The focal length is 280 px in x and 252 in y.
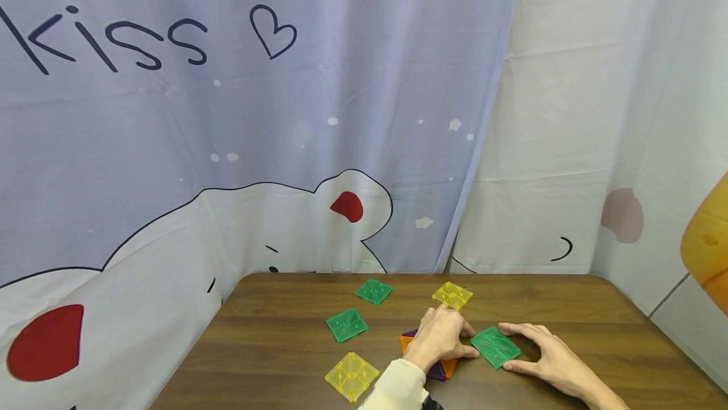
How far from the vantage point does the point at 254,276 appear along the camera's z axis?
836mm

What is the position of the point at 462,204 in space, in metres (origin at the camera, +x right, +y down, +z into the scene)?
(0.223, -0.005, 0.656)

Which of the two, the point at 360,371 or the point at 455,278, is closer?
the point at 360,371

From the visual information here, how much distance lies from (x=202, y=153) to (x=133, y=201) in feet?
0.578

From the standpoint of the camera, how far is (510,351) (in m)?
0.566

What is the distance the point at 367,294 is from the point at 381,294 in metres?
0.035

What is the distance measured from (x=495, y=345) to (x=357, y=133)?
573 millimetres

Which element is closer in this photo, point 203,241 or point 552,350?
point 552,350

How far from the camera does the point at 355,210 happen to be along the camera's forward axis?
702mm

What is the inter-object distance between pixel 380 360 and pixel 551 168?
58.3 centimetres

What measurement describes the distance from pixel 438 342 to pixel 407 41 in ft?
1.970

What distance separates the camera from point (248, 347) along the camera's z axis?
606 mm

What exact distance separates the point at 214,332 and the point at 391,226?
0.502m

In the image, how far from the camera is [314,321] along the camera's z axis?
65.6 centimetres

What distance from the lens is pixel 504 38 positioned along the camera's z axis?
0.507 metres

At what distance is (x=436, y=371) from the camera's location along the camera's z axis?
52.4cm

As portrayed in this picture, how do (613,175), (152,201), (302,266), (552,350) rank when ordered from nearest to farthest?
1. (552,350)
2. (152,201)
3. (613,175)
4. (302,266)

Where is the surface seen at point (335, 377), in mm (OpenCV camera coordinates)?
(-62, 361, 532)

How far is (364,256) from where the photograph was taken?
78.3 centimetres

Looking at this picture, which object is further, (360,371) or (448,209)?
(448,209)

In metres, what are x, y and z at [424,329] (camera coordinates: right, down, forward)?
(0.106, 0.256, 0.522)

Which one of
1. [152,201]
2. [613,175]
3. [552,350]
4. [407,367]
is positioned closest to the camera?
[407,367]

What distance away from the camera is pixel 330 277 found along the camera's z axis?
810 millimetres
